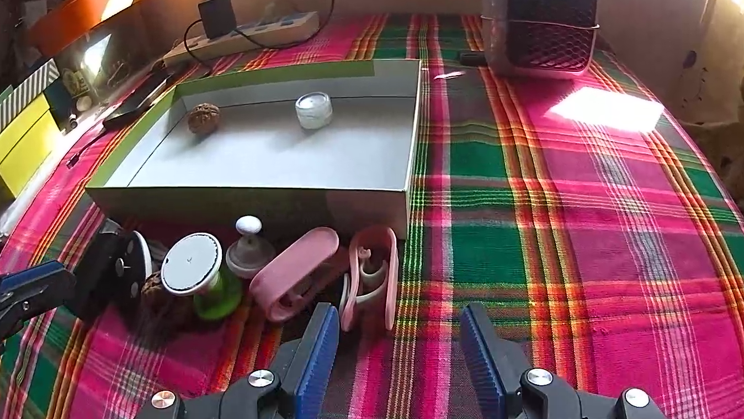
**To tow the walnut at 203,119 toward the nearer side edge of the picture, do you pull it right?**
no

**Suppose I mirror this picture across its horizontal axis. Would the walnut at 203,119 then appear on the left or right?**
left

